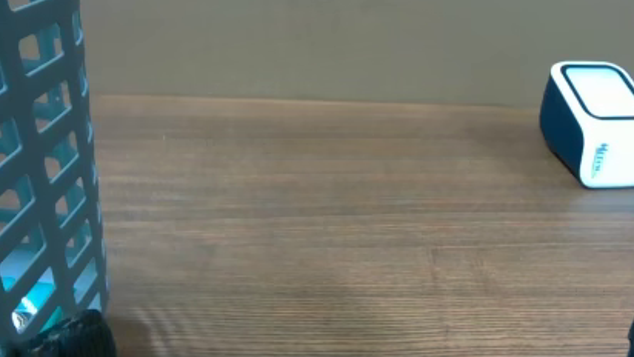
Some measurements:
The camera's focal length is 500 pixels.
Seen from the camera, the spot at (525, 51) lies at a depth of 58.4 cm.
The vector from the spot at (525, 51) to the spot at (520, 168) has a length of 18.0 cm.
The vector from the spot at (482, 259) to the spot at (197, 125) has a length of 34.7 cm.
The photo places the spot at (197, 125) at a depth of 57.3 cm.
Looking through the camera, the spot at (520, 168) is about 49.0 cm away.
In the comparison between the spot at (482, 259) and the spot at (594, 322), the closer to the camera is the spot at (594, 322).
